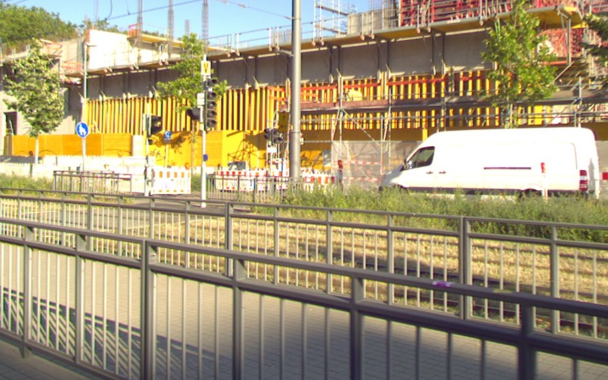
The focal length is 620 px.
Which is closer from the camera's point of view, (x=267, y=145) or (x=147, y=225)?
(x=147, y=225)

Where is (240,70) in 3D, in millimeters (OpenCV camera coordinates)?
(-3983, -7265, 38142)

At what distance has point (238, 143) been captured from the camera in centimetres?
3426

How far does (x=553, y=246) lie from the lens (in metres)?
10.8

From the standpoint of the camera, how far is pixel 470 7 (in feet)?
96.1

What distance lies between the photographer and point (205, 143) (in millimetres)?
34915

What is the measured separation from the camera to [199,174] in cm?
3185

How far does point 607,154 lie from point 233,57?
25.7 metres

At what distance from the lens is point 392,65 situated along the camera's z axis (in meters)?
31.9

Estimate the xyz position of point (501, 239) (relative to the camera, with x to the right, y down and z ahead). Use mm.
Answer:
(3630, 864, 11676)

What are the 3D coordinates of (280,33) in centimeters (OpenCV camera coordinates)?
(-144, -917, 3646)

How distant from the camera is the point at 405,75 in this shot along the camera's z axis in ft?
106

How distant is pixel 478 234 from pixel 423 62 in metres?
20.3

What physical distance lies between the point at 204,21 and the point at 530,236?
32.6 meters

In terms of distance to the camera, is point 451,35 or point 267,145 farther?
point 267,145

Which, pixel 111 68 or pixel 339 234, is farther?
pixel 111 68

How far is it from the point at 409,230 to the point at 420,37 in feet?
66.5

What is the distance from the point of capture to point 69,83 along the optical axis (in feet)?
162

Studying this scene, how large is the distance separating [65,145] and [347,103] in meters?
19.0

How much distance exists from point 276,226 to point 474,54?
65.0 feet

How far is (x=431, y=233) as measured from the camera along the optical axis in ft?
40.7

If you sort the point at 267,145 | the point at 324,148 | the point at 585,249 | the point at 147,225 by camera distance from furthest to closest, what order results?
the point at 267,145
the point at 324,148
the point at 147,225
the point at 585,249

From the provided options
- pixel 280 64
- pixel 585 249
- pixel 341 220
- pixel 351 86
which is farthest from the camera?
pixel 280 64
